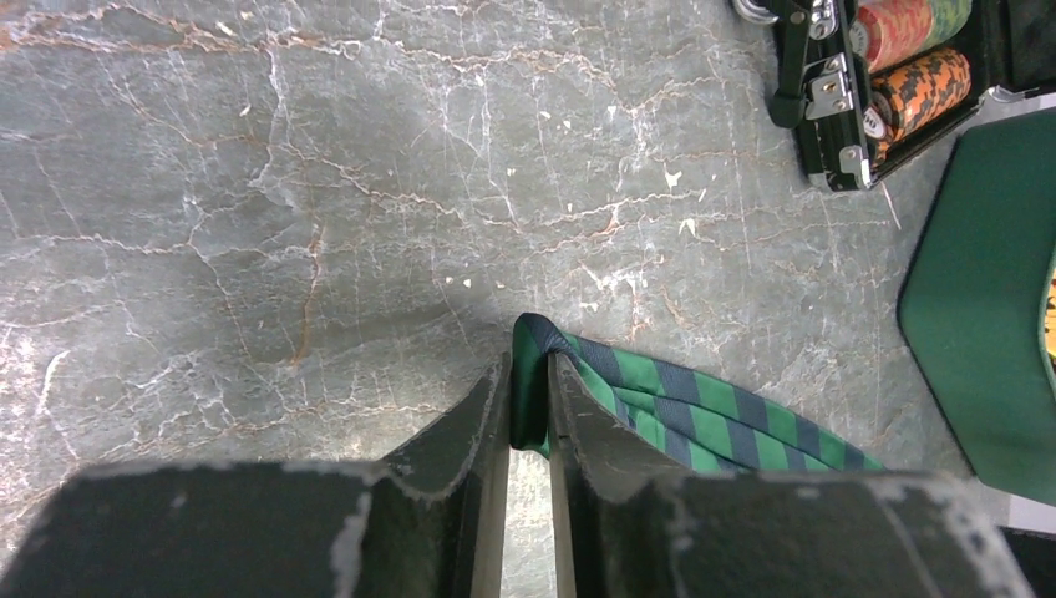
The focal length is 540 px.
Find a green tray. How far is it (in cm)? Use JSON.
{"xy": [980, 274], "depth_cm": 36.3}
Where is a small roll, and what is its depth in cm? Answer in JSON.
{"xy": [925, 86], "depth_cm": 31.6}
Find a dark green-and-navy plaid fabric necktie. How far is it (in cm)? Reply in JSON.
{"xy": [712, 424], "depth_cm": 26.2}
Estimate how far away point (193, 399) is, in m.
0.145
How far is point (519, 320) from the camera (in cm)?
19.2
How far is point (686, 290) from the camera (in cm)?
26.1
